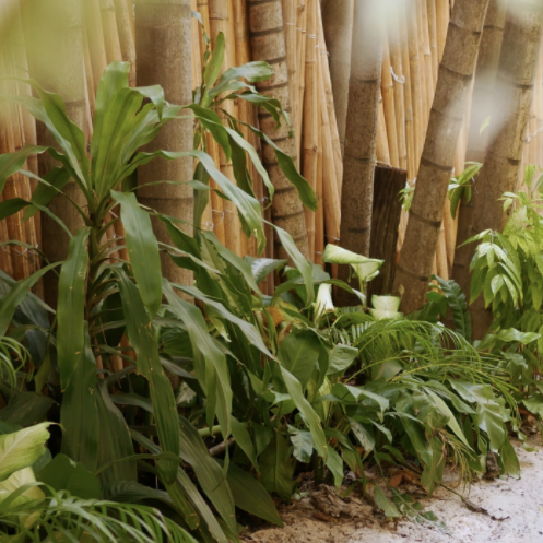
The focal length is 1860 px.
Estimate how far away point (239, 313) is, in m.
5.112
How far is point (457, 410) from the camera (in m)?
5.995
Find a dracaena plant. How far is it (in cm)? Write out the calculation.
Position in the image: (138, 299)
Endpoints: (51, 93), (229, 541)
Size in the image = sqrt((229 - 51)^2 + (541 - 93)^2) = 482 px
Physical size: about 127.1 cm
Depth = focal length * physical size / size in the image = 1860 * 127.1 / 482 = 490.5 cm
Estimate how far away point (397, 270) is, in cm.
653.6
